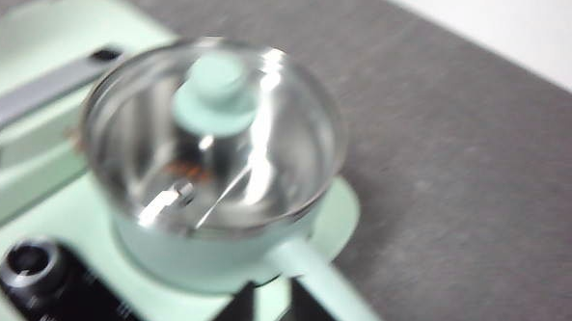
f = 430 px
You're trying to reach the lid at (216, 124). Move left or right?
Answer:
Left
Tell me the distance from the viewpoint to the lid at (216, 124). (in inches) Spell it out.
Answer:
Nine inches
